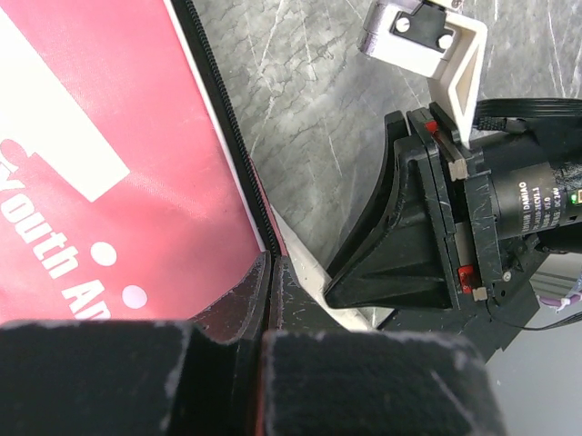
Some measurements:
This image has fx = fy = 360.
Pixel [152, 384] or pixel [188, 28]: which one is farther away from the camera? Pixel [188, 28].
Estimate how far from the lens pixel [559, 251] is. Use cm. 34 cm.
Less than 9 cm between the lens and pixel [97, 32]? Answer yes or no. No.
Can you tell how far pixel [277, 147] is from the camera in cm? 25 cm.
